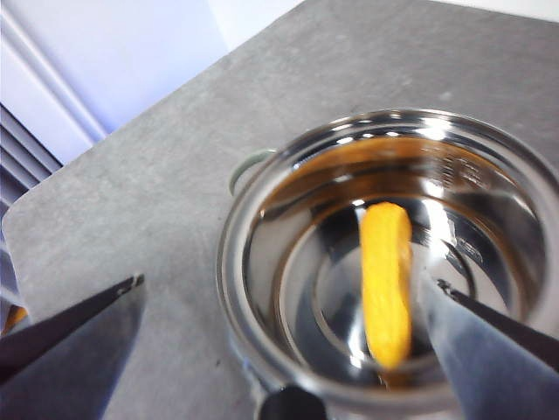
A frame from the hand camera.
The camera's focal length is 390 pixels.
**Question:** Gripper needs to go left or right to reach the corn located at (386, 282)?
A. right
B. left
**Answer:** A

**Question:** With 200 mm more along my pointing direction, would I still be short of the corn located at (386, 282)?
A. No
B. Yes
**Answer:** A

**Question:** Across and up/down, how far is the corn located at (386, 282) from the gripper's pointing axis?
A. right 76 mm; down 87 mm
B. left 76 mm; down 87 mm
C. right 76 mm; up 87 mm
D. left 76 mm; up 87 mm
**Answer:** A

